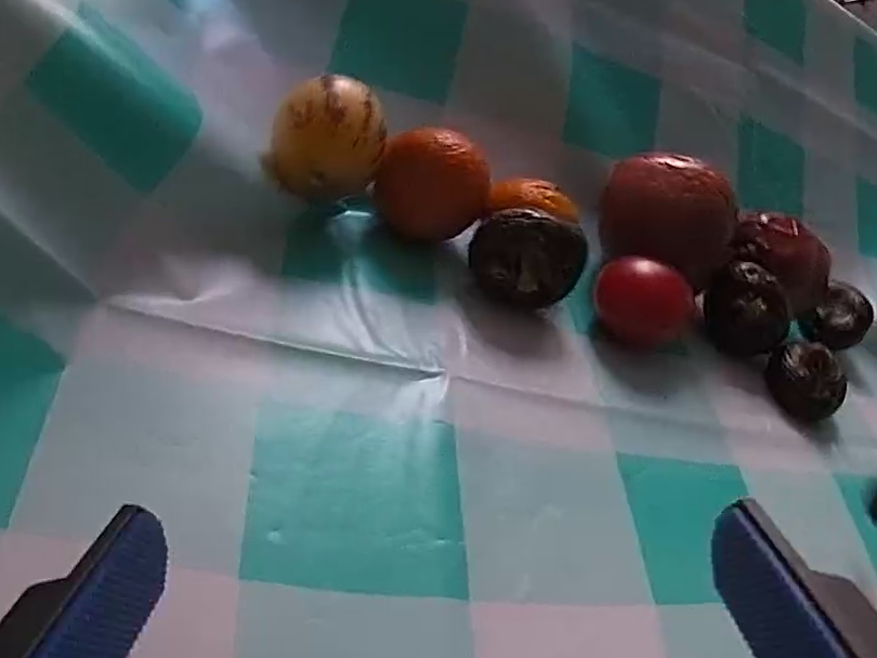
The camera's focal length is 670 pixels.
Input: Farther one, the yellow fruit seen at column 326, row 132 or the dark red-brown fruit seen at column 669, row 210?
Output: the dark red-brown fruit
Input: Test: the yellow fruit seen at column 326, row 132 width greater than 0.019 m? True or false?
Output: true
